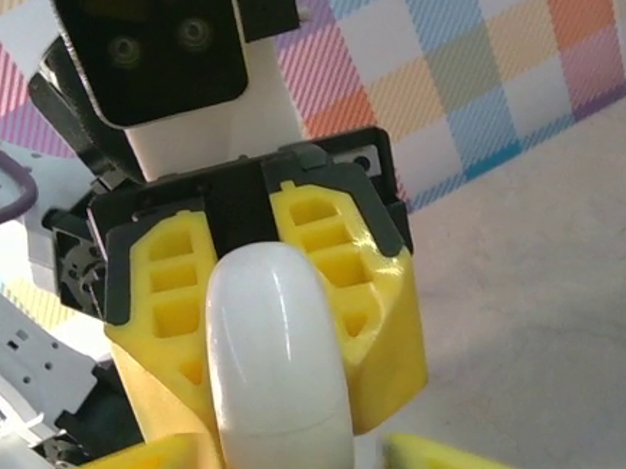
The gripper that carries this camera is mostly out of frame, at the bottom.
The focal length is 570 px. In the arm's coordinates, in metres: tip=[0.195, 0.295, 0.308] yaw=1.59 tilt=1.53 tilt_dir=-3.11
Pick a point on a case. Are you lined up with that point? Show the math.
Case: at (275, 379)
Spot straight below the gripper: (291, 464)
Error right in the image ≈ 0.004 m
Error up in the image ≈ 0.001 m
Image right, in the arm's axes = (cos(yaw), sin(yaw)) = (cos(1.59), sin(1.59)) = (-0.019, 1.000)
Image up, in the arm's axes = (-sin(yaw), cos(yaw)) = (-1.000, -0.019)
Move = error right × image right + error up × image up = 0.004 × (-0.019, 1.000) + 0.001 × (-1.000, -0.019) = (-0.001, 0.004) m
New position = tip + move = (0.195, 0.295) + (-0.001, 0.004) = (0.194, 0.299) m
Length of the move = √((-0.001)² + 0.004²) = 0.004 m
Lined up (within 0.02 m)? 0.004 < 0.02, so yes
